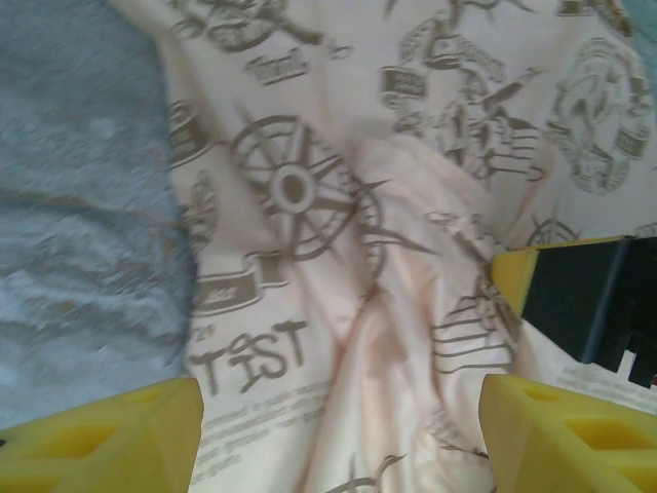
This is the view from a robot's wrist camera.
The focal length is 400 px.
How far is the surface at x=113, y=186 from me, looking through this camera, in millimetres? 189 millimetres.
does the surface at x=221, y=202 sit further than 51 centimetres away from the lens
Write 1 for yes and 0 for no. 0
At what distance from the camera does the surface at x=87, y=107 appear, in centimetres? 19 centimetres.
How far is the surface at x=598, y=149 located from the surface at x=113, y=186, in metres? 0.35 metres.
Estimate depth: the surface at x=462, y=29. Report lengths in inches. 11 inches.
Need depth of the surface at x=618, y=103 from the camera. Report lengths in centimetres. 33 centimetres.
